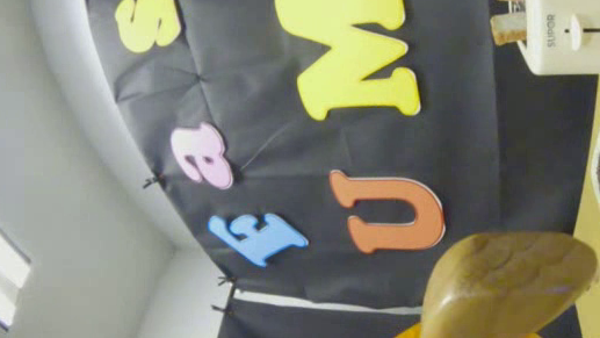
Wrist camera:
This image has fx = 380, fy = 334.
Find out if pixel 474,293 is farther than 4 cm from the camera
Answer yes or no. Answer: Yes.
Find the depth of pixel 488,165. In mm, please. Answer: 741 mm.
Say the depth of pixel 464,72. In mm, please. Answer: 656 mm.
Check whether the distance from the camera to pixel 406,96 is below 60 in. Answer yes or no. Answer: Yes.
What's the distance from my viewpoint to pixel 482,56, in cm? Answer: 61.7 cm.
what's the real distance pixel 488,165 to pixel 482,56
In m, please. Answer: 0.283 m.
